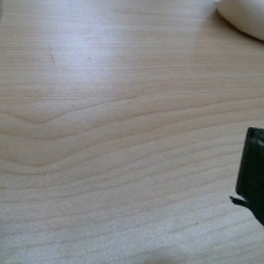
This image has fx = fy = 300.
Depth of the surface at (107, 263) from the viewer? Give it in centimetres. 10.9 centimetres
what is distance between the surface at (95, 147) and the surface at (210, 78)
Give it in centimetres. 9.7 centimetres
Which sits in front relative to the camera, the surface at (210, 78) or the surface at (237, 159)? The surface at (237, 159)
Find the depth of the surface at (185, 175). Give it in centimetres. 14.5 centimetres
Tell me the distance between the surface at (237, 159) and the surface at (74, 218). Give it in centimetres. 8.9 centimetres
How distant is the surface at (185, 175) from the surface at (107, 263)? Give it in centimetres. 5.7 centimetres
